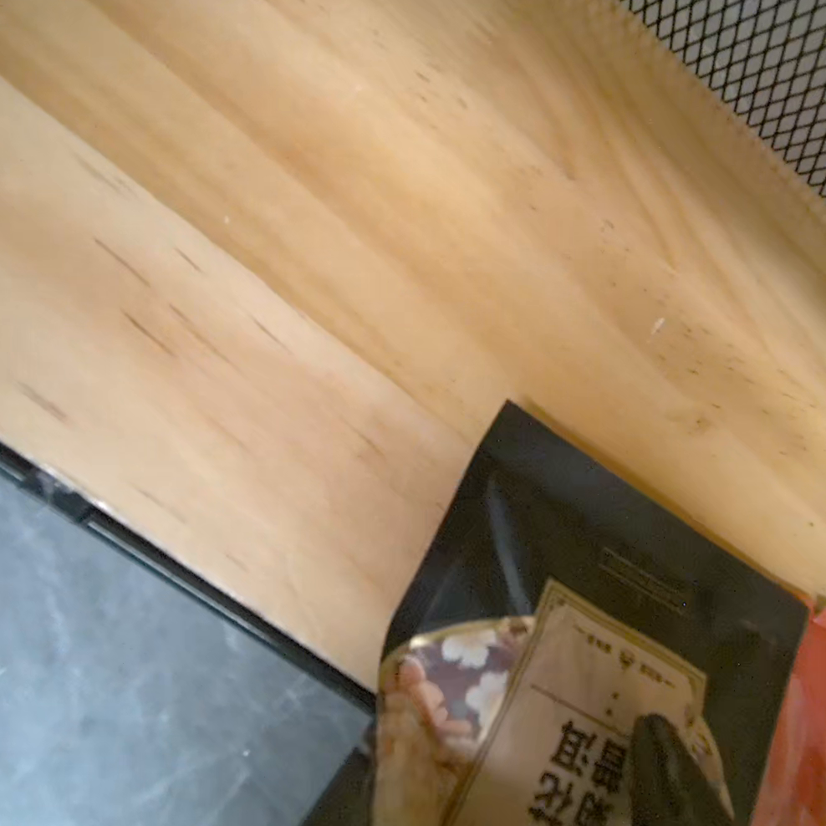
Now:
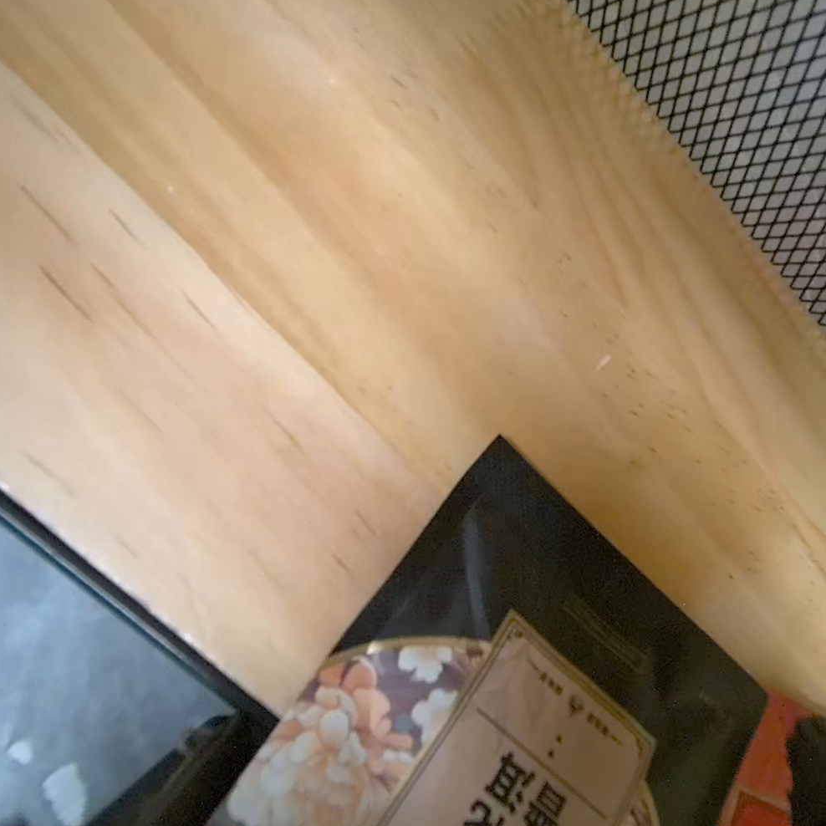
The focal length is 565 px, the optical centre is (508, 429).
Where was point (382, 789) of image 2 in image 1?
moved
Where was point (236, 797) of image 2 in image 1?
on the gripper
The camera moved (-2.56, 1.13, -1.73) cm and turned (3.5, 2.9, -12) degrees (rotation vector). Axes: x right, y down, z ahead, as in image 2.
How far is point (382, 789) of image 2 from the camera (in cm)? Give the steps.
In image 1: it moved, so can't triangulate
Depth ≈ 7.5 cm
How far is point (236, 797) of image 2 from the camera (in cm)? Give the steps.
In image 1: it moves with the camera, so can't triangulate
Depth ≈ 7.6 cm
